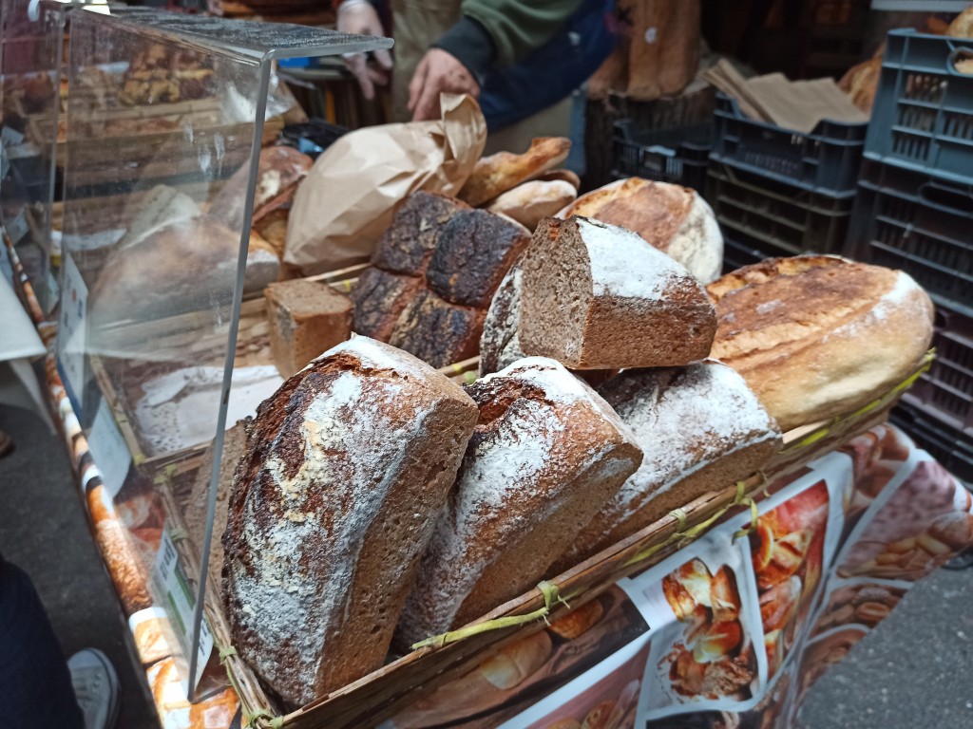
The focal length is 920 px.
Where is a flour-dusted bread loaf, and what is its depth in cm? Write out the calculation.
Position in the image: (336, 513)
Edges: (276, 693), (395, 349)
Size in pixels = sqrt((395 - 276)^2 + (693 - 349)^2) = 364 px
Physical size ≈ 24.7 cm
Depth = focal length * physical size / size in pixels = 920 * 24.7 / 364 = 62.4 cm
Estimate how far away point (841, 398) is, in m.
0.83
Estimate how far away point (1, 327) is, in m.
1.01
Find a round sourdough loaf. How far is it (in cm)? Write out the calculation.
Position in the image: (820, 333)
Edges: (717, 333), (931, 333)
Size in pixels = 931 - 717 = 214 px
Physical size ≈ 20.0 cm
Depth = focal length * physical size / size in pixels = 920 * 20.0 / 214 = 86.0 cm
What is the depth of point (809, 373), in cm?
83.5
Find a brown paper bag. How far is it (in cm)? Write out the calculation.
Position in the image: (379, 182)
Edges: (284, 252), (479, 110)
Size in pixels = sqrt((479 - 284)^2 + (252 - 110)^2) = 241 px
Physical size ≈ 31.1 cm
Depth = focal length * physical size / size in pixels = 920 * 31.1 / 241 = 118.7 cm
